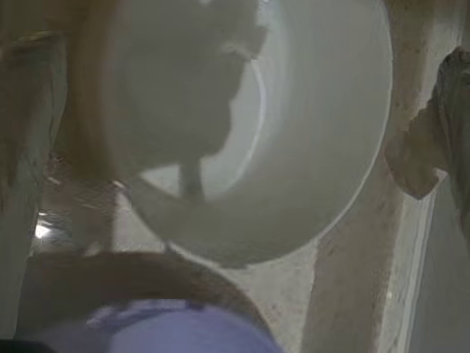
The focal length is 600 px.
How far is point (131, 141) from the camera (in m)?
0.23
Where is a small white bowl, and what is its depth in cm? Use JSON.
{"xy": [266, 79], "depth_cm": 25.8}
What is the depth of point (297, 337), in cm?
30.5
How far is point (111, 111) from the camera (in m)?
0.23
